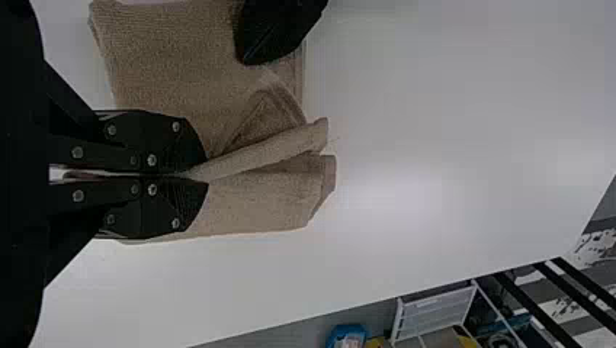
Q: Quick one: depth of pixel column 379, row 116?
A: ~36.2 centimetres
Q: At what distance from the camera does pixel column 70, row 15 appear?
A: ~24.4 centimetres
Q: Pixel column 195, row 15 and pixel column 593, row 205: which of them is farther from the lens?
A: pixel column 593, row 205
Q: Pixel column 567, row 302 and pixel column 494, row 200: which one is nearer to the camera?
A: pixel column 494, row 200
Q: How far is pixel column 44, row 308 from where the picture was taken?
A: ~36.5 centimetres
Q: how far away is pixel column 494, row 200 from pixel column 567, row 302
A: ~297.2 centimetres
Q: Distance between pixel column 593, row 205 and pixel column 195, row 15 please
A: ~70.8 centimetres
